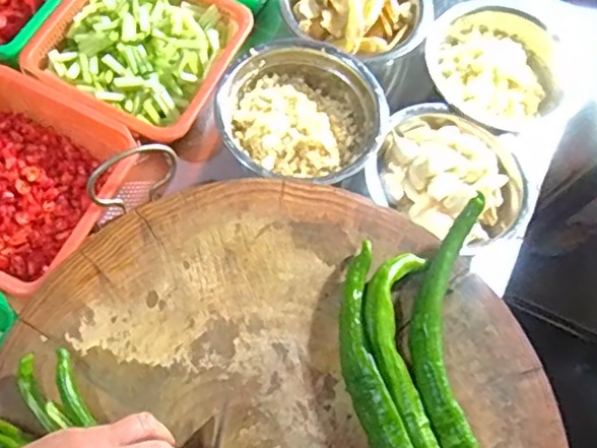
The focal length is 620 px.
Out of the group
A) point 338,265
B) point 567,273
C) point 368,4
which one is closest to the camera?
point 338,265

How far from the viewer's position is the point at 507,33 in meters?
0.689

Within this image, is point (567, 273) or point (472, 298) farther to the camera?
point (567, 273)

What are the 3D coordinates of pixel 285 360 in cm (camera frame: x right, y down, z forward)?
(-1.0, 10.0, 46.4)

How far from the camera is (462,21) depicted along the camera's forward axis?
68.0 centimetres

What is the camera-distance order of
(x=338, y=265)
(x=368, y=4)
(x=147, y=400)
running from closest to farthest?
1. (x=147, y=400)
2. (x=338, y=265)
3. (x=368, y=4)

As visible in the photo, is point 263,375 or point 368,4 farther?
point 368,4

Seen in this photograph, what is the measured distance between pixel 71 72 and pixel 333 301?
0.315 metres

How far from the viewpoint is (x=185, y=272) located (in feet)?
1.554

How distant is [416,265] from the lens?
49.3 cm

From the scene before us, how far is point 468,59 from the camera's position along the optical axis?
65.3cm

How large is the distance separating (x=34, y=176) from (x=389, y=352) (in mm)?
340

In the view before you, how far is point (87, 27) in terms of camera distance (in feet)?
1.892

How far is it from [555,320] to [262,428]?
3.249 feet

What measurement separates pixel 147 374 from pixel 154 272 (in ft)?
0.249

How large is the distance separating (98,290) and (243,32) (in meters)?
0.287

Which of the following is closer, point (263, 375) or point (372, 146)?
point (263, 375)

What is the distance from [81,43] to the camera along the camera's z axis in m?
0.569

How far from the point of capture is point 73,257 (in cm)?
46.5

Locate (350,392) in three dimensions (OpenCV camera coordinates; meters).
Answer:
(0.036, 0.119, 0.449)

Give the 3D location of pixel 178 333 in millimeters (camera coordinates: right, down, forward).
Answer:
(-90, 81, 457)

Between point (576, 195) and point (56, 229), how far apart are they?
0.742m

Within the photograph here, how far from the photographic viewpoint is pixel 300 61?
607 millimetres
